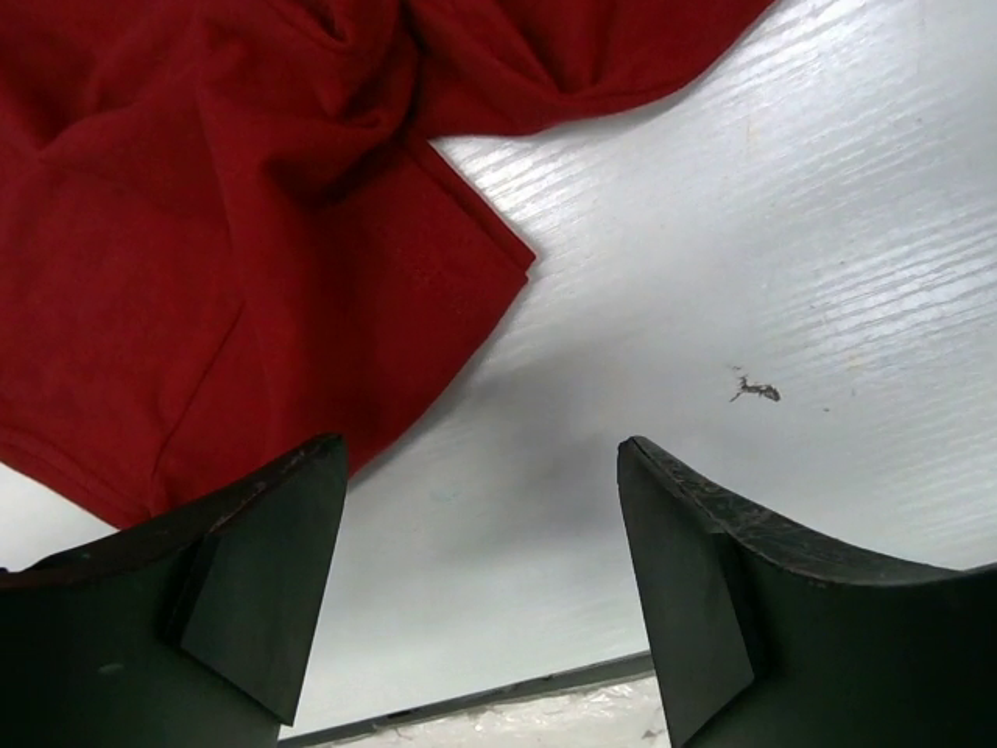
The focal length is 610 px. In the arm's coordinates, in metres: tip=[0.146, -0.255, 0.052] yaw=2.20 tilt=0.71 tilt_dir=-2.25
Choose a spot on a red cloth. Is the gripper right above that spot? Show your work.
Red cloth: pixel (246, 264)
Going straight down, the gripper lands at: (510, 411)
Error right in the picture ≈ -0.066 m
Error up in the picture ≈ 0.045 m
Picture right, in the arm's axes = (cos(yaw), sin(yaw)) = (cos(2.20), sin(2.20)) = (-0.589, 0.808)
Picture up, in the arm's axes = (-sin(yaw), cos(yaw)) = (-0.808, -0.589)
Move = error right · picture right + error up · picture up = -0.066 · (-0.589, 0.808) + 0.045 · (-0.808, -0.589) = (0.003, -0.080) m
Target = tip + move = (0.146, -0.255) + (0.003, -0.080) = (0.149, -0.335) m
Length of the move = √(0.003² + (-0.080)²) = 0.080 m
Lined up (within 0.02 m)? 0.080 ≥ 0.02, so no
